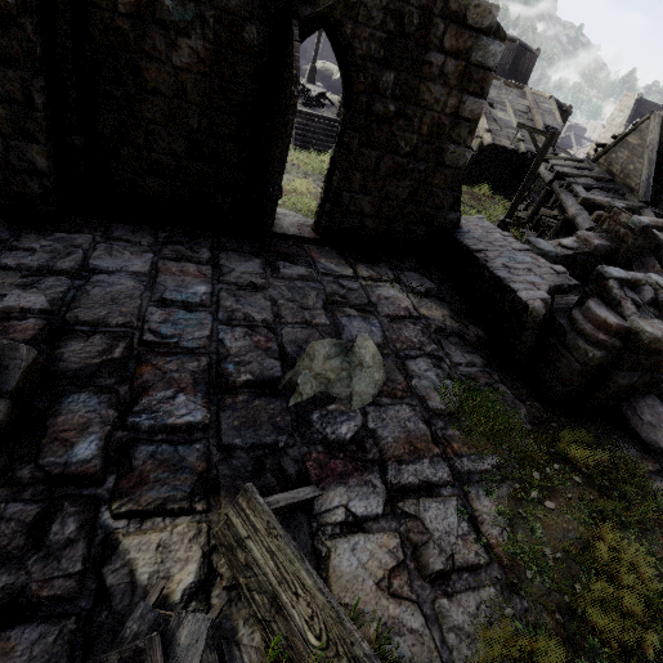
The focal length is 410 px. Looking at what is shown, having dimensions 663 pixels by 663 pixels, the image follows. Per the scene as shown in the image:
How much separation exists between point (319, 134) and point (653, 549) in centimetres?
2166

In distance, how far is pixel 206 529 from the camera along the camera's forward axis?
395cm

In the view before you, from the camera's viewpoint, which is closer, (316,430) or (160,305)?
(316,430)

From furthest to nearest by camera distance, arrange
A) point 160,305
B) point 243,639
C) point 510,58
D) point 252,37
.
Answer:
point 510,58 > point 252,37 > point 160,305 > point 243,639

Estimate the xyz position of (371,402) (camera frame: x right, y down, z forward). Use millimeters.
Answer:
(565, 969, 5723)

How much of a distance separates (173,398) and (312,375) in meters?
1.75

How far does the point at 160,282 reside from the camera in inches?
258

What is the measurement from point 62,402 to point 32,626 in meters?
2.06

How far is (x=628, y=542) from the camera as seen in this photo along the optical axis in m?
4.86

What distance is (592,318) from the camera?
613 centimetres

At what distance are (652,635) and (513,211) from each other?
15621 millimetres

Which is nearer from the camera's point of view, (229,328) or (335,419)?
(335,419)

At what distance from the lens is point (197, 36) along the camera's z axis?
6382 millimetres

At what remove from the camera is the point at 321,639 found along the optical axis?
10.4 feet

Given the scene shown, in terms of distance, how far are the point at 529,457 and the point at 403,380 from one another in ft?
6.60

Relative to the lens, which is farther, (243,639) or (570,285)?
(570,285)

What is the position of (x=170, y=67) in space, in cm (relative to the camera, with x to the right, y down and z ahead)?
(-258, -426, 658)

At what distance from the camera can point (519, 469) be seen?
216 inches

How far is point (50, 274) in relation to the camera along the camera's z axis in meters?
6.02

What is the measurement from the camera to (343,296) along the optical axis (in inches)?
303

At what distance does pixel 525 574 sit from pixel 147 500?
154 inches

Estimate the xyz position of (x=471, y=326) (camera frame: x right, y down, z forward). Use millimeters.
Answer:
(2806, -113, 8074)

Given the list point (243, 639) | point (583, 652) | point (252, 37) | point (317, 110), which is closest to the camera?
point (243, 639)
